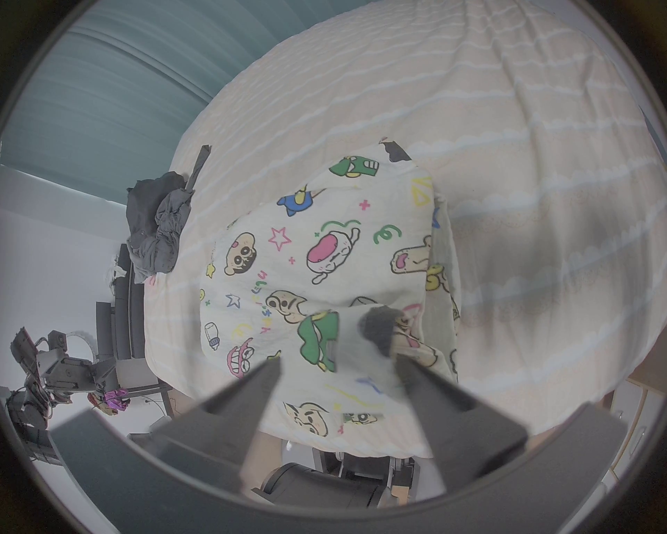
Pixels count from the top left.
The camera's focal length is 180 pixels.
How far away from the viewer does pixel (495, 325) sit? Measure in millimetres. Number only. 113
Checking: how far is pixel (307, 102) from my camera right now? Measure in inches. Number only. 10.1
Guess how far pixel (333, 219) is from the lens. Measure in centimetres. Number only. 15.1
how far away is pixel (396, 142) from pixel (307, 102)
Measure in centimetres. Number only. 21.9
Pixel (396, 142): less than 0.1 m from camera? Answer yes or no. No.
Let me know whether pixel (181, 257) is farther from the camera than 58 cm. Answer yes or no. No.
